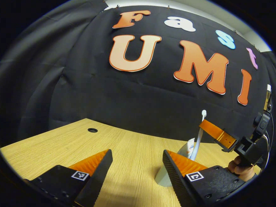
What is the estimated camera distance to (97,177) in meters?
0.07

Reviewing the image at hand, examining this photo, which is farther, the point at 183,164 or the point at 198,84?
the point at 198,84

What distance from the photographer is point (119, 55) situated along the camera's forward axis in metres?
0.62

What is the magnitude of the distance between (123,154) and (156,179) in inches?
7.38

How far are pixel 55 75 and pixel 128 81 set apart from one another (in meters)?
0.55

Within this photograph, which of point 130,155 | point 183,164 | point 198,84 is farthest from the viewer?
point 198,84

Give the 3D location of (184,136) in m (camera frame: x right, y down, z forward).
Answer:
(0.327, 0.256, 0.610)

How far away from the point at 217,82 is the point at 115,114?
2.410 feet

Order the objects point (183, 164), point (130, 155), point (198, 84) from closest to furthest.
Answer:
point (183, 164) < point (130, 155) < point (198, 84)

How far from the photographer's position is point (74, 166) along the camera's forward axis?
0.245 ft

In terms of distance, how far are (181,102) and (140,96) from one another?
0.26 meters

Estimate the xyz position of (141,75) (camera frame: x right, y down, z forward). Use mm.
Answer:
(22, -196, 597)

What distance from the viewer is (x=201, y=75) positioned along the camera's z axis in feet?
1.68

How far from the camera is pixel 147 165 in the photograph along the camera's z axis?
1.027 ft

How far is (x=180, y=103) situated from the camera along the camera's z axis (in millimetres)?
575

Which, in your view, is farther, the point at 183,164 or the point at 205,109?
the point at 205,109

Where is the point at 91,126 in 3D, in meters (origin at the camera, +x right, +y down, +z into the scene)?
(-0.296, 0.163, 0.571)

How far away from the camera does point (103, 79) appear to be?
2.116ft

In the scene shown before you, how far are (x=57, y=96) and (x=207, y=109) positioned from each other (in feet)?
3.46

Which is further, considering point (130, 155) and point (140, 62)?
point (140, 62)

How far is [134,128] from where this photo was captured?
0.66 metres

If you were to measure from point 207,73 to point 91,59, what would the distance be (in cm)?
82.3

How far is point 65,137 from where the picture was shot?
13.90 inches
